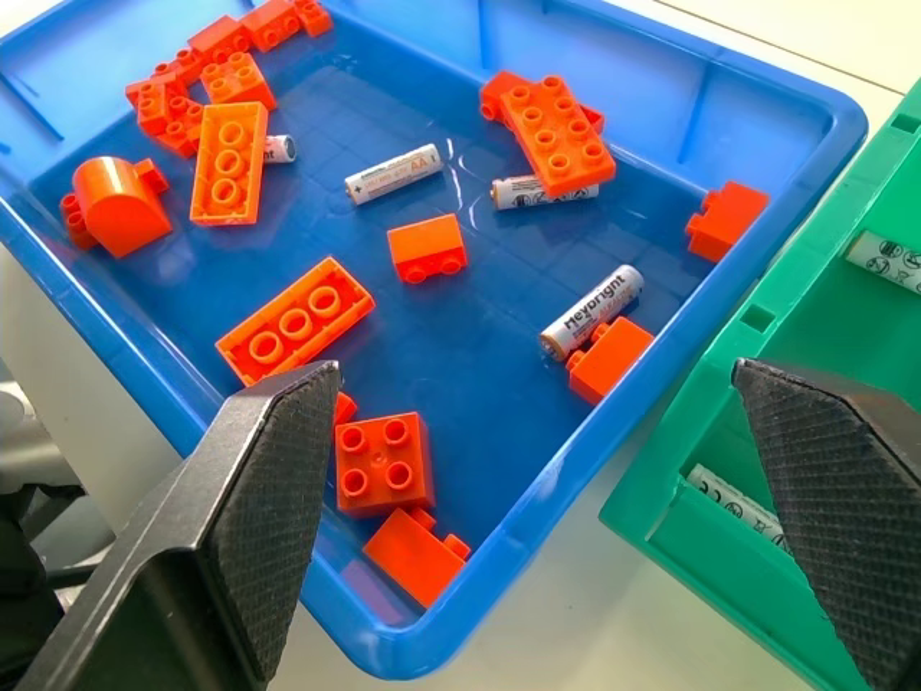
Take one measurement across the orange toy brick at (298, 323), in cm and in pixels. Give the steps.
Real size ~ 5.9 cm
Endpoints: (236, 372), (354, 280)
Size in pixels = sqrt((354 - 236)**2 + (372 - 280)**2) = 150 px
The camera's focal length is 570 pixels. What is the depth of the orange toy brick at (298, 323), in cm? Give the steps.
Distance from the camera = focal length * real size / size in pixels = 570 * 5.9 / 150 = 22.4 cm
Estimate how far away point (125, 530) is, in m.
0.059
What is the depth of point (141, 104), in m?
0.291
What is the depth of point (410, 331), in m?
0.231
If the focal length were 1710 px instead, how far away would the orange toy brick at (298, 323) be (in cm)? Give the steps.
Distance from the camera = focal length * real size / size in pixels = 1710 * 5.9 / 150 = 67.3 cm
